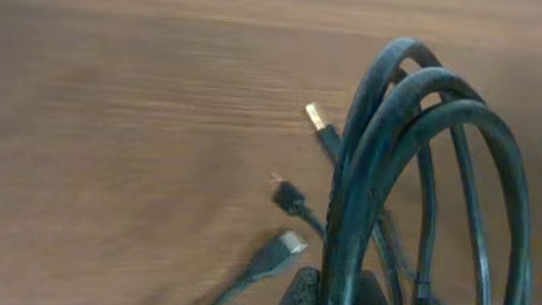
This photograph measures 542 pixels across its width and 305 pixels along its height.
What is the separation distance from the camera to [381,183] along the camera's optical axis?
87 millimetres

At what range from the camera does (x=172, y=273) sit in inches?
13.91

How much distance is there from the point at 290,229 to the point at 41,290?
0.16m

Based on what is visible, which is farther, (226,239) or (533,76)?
(533,76)

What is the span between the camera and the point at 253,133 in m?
0.40

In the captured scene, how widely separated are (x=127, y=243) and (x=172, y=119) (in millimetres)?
97

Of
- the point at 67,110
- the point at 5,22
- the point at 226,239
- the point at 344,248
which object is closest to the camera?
the point at 344,248

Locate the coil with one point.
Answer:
(429, 188)

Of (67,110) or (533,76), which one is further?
(533,76)

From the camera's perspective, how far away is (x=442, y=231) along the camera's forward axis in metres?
0.38

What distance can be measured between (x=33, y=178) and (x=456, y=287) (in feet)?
1.01

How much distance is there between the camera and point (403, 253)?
36.8 cm

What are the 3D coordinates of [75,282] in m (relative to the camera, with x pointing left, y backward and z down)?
(0.122, -0.347, 0.082)

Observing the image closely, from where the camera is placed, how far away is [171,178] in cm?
38.0

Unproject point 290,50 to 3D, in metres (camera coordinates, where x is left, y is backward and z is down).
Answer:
(-0.018, -0.435, -0.089)

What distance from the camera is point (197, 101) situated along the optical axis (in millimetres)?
407

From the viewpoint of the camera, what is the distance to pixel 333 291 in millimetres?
77

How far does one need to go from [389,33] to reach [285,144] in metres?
0.15
